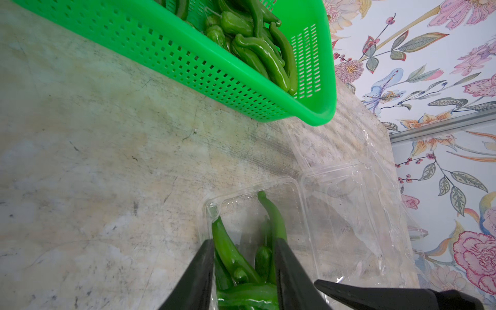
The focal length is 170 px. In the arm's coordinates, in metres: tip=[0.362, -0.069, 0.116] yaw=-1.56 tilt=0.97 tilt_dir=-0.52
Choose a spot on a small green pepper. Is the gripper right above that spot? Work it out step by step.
Small green pepper: pixel (248, 294)
Going straight down, the gripper lands at: (183, 233)
Gap right in the picture ≈ 0.041 m
Gap up in the picture ≈ -0.041 m
Picture right, in the arm's axes = (cos(yaw), sin(yaw)) = (cos(-1.56), sin(-1.56)) = (0.011, -1.000)
Picture up, in the arm's axes = (-sin(yaw), cos(yaw)) = (1.000, 0.011)
Move = gap right × picture right + gap up × picture up = 0.041 × (0.011, -1.000) + (-0.041) × (1.000, 0.011) = (-0.041, -0.041) m
New position = tip + move = (0.362, -0.069) + (-0.041, -0.041) = (0.321, -0.110) m
Distance to move = √((-0.041)² + (-0.041)²) = 0.058 m
Lined up (within 0.02 m)? 0.058 ≥ 0.02, so no
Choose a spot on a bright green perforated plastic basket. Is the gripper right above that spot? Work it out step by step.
Bright green perforated plastic basket: pixel (135, 27)
Going straight down, the gripper lands at: (183, 233)
Gap right in the picture ≈ -0.072 m
Gap up in the picture ≈ 0.144 m
Picture right, in the arm's axes = (cos(yaw), sin(yaw)) = (cos(-1.56), sin(-1.56)) = (0.011, -1.000)
Picture up, in the arm's axes = (-sin(yaw), cos(yaw)) = (1.000, 0.011)
Move = gap right × picture right + gap up × picture up = -0.072 × (0.011, -1.000) + 0.144 × (1.000, 0.011) = (0.143, 0.074) m
New position = tip + move = (0.362, -0.069) + (0.143, 0.074) = (0.505, 0.005) m
Distance to move = √(0.143² + 0.074²) = 0.161 m
Lined up (within 0.02 m)? 0.161 ≥ 0.02, so no
